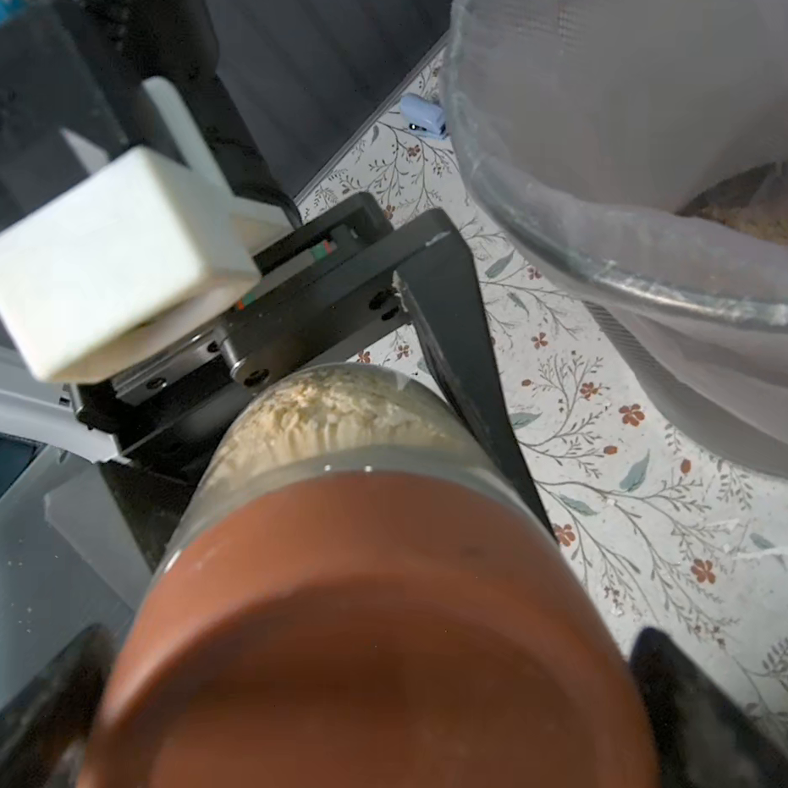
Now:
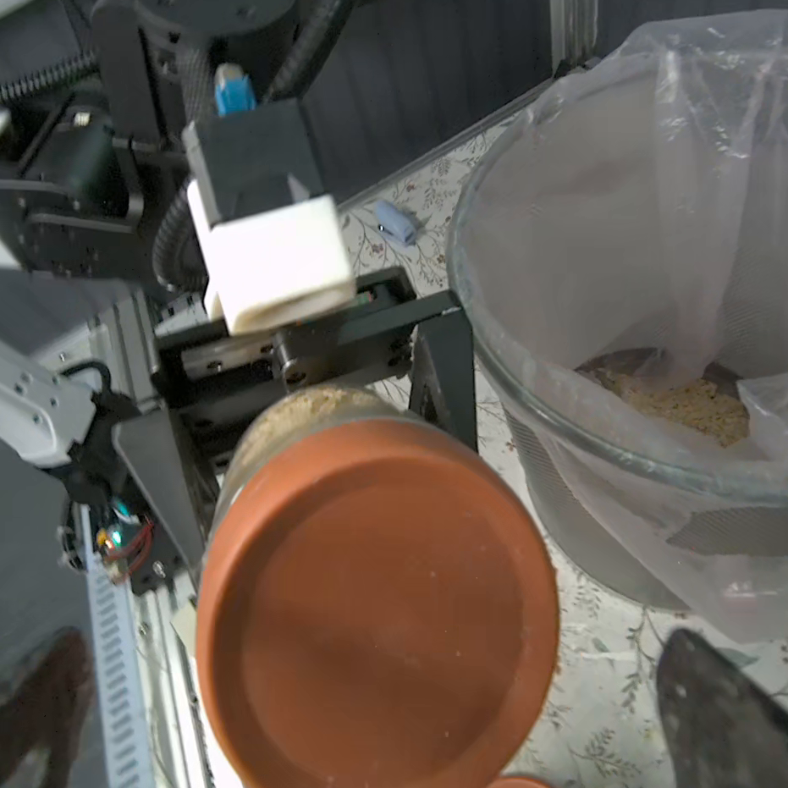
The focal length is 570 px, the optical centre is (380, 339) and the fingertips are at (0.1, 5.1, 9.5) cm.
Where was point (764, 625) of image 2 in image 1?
out of view
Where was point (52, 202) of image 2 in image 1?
out of view
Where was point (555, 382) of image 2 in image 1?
[614, 228]
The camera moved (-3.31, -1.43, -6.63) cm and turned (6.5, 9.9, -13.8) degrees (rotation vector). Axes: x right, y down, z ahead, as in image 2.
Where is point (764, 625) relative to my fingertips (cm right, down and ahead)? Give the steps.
Same point in image 1: out of view, so can't triangulate
Depth ≈ 25.1 cm
Right of the camera ≈ 17.0 cm
Down from the camera ≈ 11.8 cm
Offset = (right, down, depth) − fingertips = (17.0, 11.8, 25.1) − (0.1, 5.1, 9.5) = (16.9, 6.7, 15.6) cm
If I closed now, would that point be between the fingertips? no
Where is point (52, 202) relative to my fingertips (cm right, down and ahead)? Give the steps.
Same point in image 1: out of view, so can't triangulate
Depth ≈ 24.0 cm
Right of the camera ≈ -13.8 cm
Down from the camera ≈ -5.3 cm
Offset = (right, down, depth) − fingertips = (-13.8, -5.3, 24.0) − (0.1, 5.1, 9.5) = (-13.9, -10.4, 14.5) cm
If I closed now, would that point be between the fingertips? no
